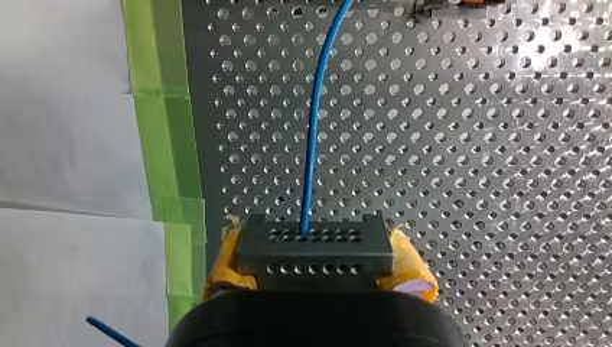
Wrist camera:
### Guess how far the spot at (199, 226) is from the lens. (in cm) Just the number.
41.7

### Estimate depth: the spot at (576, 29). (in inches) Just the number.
13.1

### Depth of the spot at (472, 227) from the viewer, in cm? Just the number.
39.5

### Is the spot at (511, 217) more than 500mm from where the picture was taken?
no

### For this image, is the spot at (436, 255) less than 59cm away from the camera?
yes

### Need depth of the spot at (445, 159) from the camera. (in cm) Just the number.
37.6

